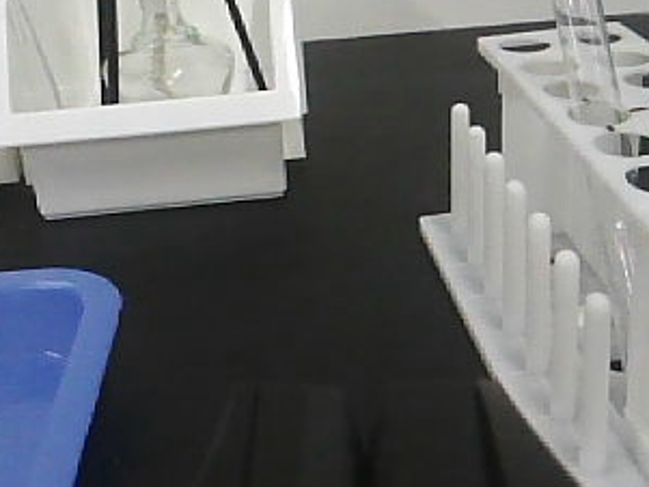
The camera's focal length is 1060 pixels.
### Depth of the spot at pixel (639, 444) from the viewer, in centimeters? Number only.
34.9

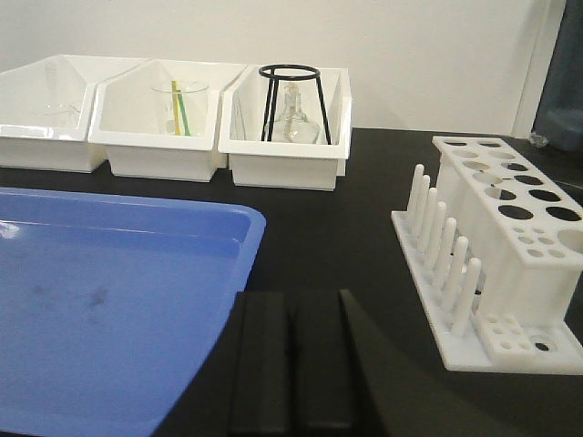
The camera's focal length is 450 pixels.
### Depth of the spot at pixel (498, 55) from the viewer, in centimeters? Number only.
72.6

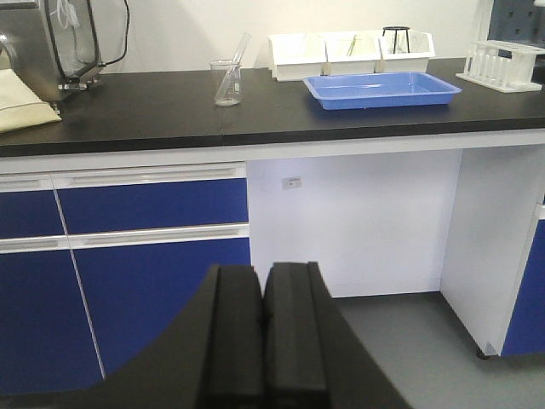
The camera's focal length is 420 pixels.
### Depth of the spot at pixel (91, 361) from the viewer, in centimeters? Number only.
103.4

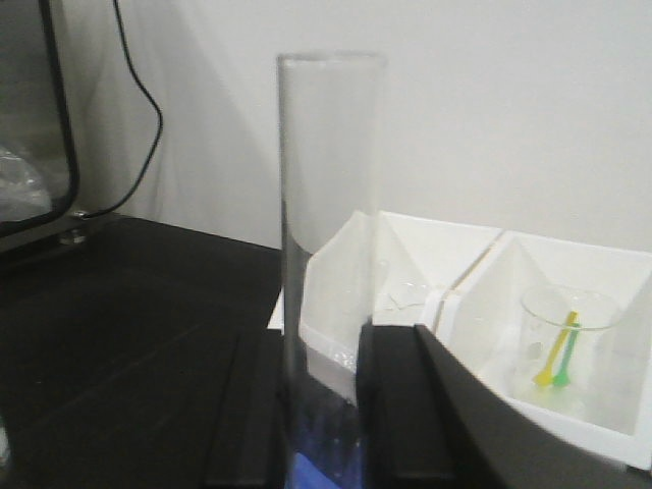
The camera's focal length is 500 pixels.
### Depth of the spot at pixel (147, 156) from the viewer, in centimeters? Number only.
96.5

